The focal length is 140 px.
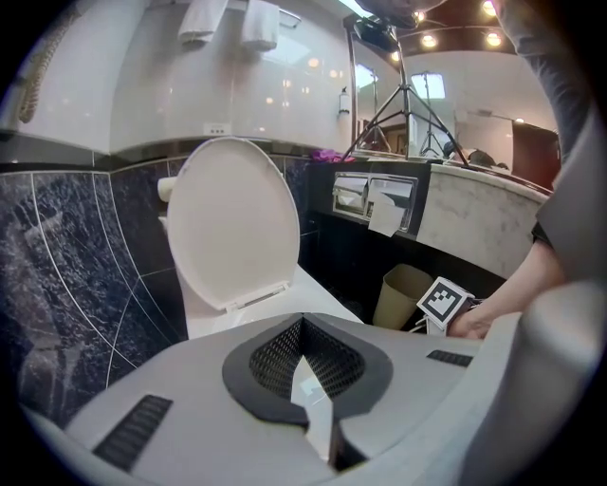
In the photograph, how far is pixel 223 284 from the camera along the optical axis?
0.347 m

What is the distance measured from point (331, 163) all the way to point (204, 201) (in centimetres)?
49.2

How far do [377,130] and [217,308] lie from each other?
1302mm

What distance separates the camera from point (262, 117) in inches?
18.37

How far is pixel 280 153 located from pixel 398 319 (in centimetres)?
95.6

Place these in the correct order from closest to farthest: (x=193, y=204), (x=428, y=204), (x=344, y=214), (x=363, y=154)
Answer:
(x=193, y=204) → (x=428, y=204) → (x=344, y=214) → (x=363, y=154)

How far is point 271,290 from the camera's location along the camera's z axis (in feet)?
1.328

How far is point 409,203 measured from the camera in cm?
35.9

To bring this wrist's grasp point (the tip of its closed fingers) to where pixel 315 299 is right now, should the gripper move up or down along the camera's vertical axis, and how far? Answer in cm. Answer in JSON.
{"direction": "down", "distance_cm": 11.7}

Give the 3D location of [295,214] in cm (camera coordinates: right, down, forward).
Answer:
(-1.8, -8.4, 44.3)

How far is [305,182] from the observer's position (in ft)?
2.304

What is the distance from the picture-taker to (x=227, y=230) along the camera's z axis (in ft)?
1.130

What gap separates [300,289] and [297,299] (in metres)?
0.049

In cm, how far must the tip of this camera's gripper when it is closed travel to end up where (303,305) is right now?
29.6

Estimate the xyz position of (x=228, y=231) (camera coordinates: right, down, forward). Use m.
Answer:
(-0.188, -0.025, 0.346)

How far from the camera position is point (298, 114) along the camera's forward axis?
54.1 centimetres

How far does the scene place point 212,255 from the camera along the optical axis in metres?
0.328

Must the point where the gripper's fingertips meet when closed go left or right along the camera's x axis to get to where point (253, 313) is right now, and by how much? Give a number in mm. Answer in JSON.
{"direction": "left", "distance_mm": 131}

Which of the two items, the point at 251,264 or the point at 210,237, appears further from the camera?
the point at 251,264

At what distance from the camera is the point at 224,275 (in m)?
0.347

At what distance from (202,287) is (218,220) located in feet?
0.571

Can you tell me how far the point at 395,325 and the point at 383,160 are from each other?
750 mm

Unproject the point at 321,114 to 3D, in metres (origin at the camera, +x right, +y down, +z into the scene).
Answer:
(0.103, -0.659, 0.599)

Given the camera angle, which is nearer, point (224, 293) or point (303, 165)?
point (224, 293)

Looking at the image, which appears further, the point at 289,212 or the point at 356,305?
the point at 356,305

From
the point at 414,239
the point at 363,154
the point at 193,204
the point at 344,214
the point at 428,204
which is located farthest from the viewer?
the point at 363,154

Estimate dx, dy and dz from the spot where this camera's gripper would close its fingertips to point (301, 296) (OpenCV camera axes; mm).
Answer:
(-8, 109, 291)
